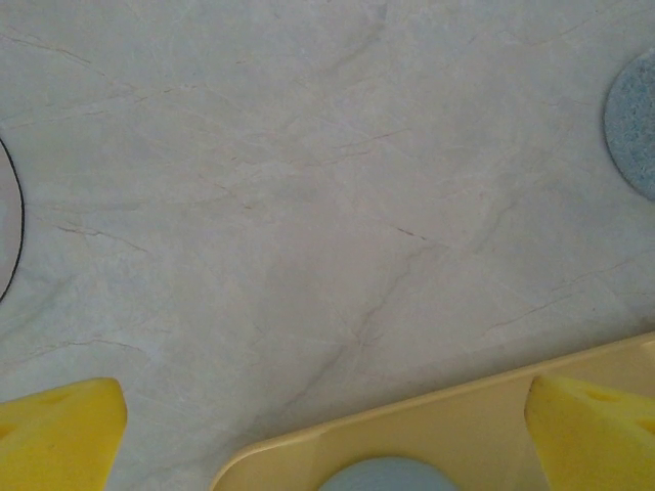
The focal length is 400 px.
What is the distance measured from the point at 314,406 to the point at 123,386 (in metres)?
0.104

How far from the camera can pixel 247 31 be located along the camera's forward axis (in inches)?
9.31

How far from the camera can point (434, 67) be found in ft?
0.793

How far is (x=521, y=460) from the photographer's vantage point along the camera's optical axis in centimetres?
22.3

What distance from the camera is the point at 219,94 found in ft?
0.762

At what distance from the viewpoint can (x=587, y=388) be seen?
0.082 meters

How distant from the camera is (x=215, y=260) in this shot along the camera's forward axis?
22.4 centimetres

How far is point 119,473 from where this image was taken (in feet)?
0.696

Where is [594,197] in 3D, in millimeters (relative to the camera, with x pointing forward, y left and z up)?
(241, -165, 30)

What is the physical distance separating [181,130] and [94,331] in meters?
0.122

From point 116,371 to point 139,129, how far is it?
136mm

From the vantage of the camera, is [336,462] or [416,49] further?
[416,49]

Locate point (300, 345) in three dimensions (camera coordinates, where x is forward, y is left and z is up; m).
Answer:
(0.224, 0.012, -0.055)

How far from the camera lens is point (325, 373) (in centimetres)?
22.3

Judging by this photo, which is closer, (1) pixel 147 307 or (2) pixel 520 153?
(1) pixel 147 307

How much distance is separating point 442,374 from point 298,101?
17.8 centimetres

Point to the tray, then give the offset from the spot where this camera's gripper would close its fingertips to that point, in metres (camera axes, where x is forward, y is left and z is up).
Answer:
(461,425), offset (0.129, -0.077, -0.064)
